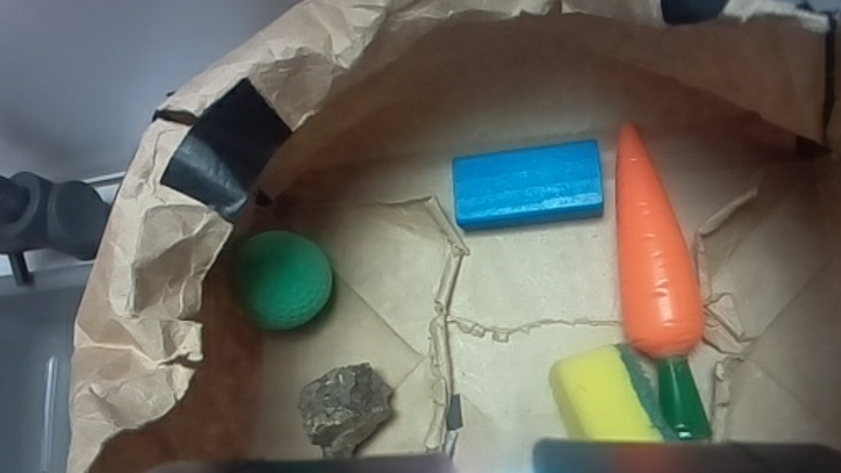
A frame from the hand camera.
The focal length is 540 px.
A grasp on the green ball requires a jaw opening of about 4 cm.
The breadth of the rock is about 4 cm.
The rock lies at roughly 22 cm from the camera.
